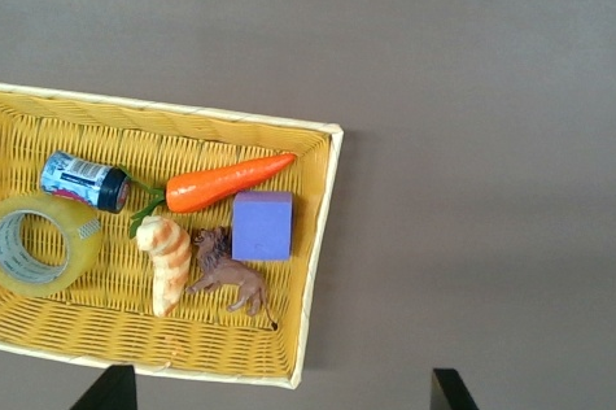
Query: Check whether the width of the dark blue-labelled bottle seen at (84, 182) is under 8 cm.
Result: yes
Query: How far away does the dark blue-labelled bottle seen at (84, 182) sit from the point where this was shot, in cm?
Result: 51.7 cm
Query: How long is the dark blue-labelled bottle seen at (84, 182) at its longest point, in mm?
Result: 85 mm
